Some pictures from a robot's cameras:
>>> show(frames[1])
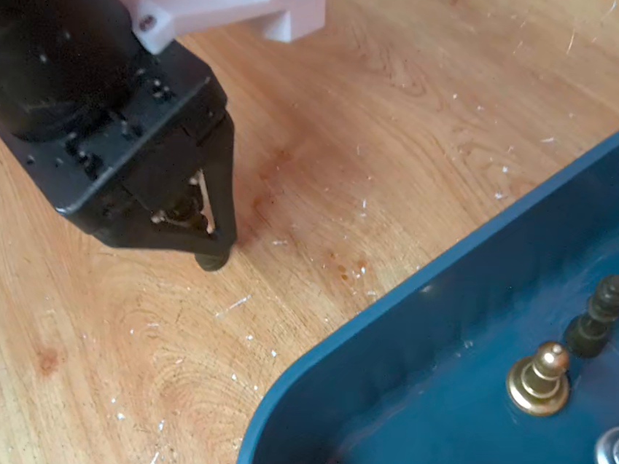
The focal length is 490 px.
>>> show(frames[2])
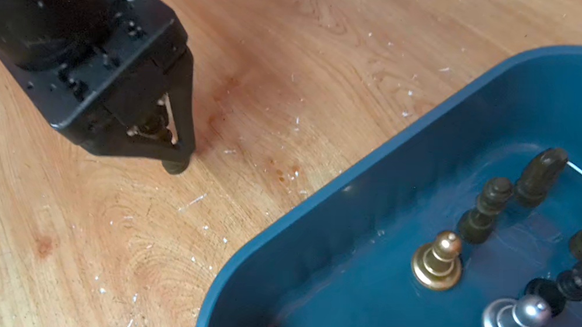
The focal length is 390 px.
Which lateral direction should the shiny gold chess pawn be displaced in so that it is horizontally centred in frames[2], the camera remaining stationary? Left
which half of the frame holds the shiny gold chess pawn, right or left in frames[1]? Right
